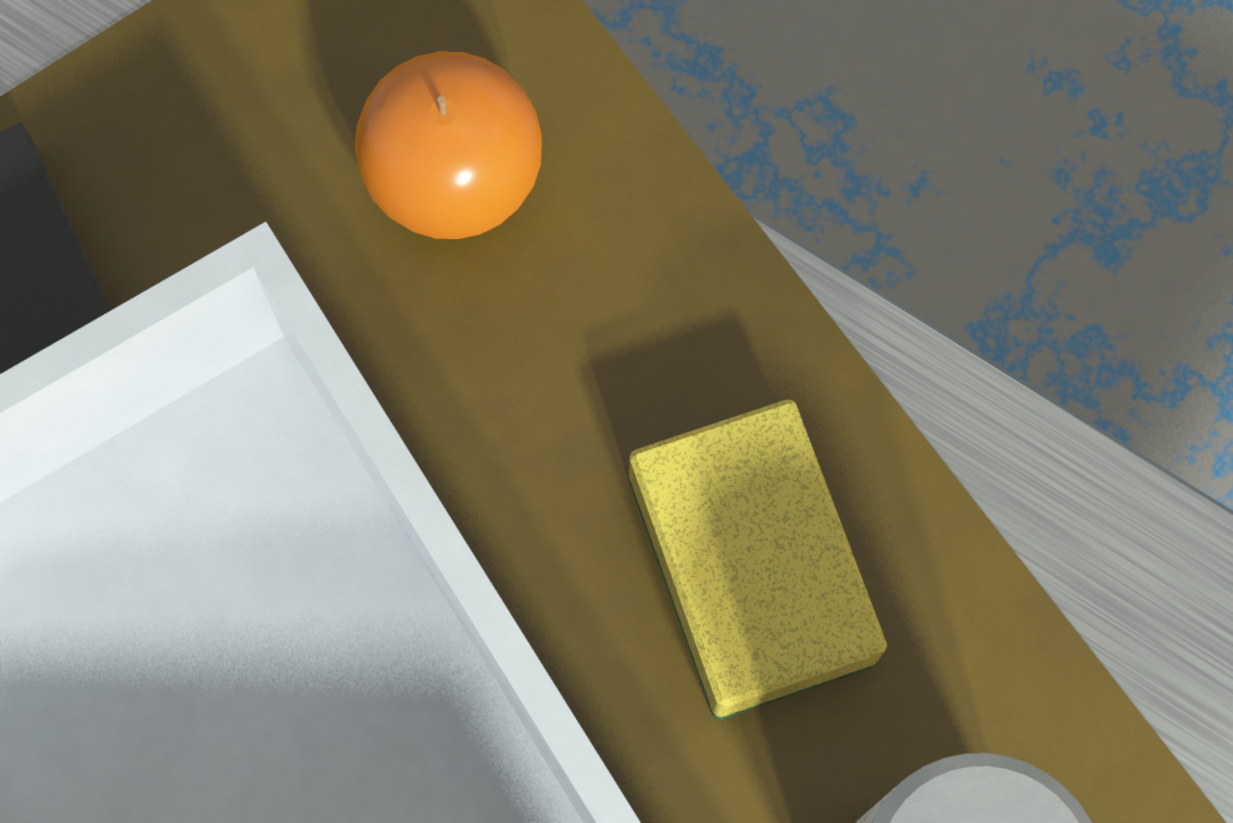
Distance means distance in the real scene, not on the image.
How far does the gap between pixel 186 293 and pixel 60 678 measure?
138 mm

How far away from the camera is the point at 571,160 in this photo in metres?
0.80

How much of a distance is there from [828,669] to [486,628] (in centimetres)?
11.4

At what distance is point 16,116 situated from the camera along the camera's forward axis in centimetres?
80.3

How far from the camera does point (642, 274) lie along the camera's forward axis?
2.589 ft

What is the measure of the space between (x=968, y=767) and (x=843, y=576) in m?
0.12

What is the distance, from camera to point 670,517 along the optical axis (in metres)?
0.73

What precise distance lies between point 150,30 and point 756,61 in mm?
770

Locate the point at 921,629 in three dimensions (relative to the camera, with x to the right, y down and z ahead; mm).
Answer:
(100, 72, 757)

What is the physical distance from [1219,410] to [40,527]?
91.2 centimetres

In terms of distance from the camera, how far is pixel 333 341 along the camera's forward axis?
70.4 centimetres

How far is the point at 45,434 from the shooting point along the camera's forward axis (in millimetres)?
733

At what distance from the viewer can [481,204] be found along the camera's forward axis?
0.75m

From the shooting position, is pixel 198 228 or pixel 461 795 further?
pixel 198 228

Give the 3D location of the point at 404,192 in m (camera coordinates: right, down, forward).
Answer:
(-0.069, -0.071, 0.749)

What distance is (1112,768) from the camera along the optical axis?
2.446 feet

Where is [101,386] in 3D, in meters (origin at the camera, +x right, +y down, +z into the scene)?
(-0.162, -0.008, 0.725)

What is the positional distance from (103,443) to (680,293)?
0.20 meters

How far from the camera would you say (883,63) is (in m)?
1.53
